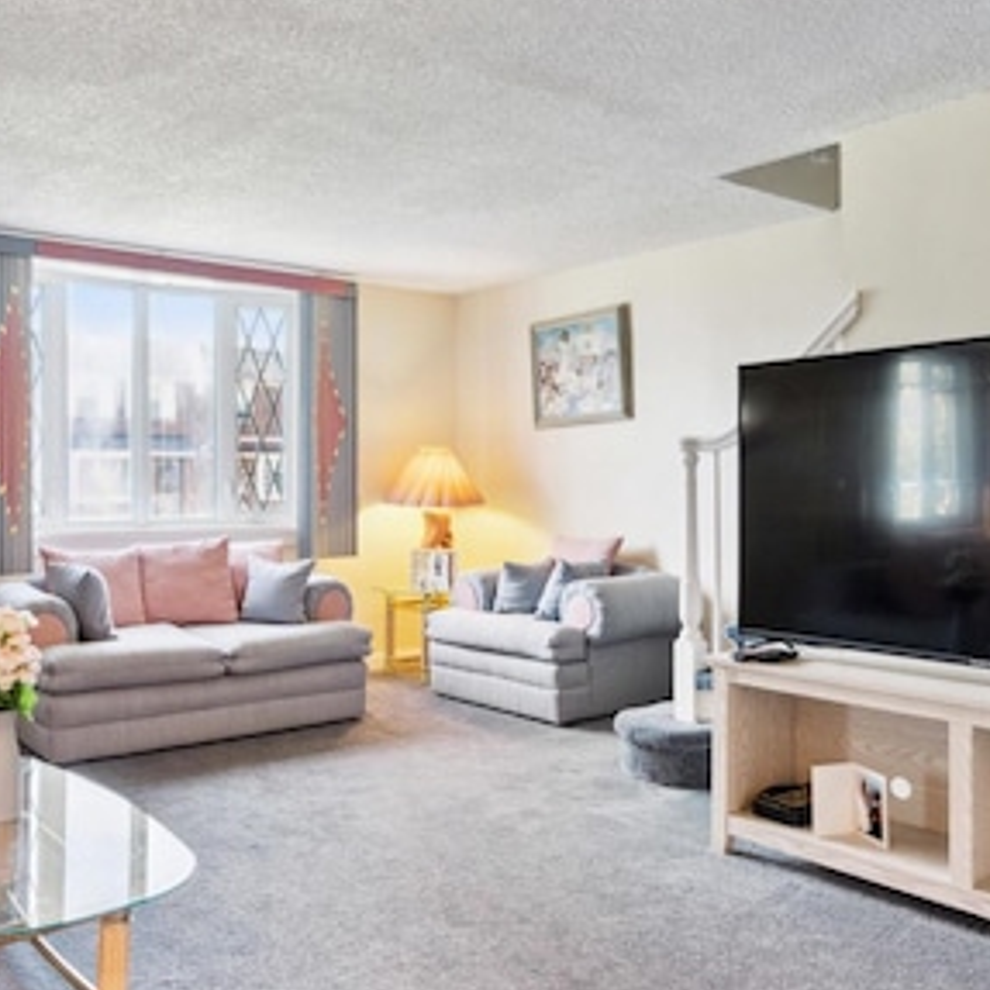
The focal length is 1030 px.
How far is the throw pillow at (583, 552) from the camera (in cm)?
534.4
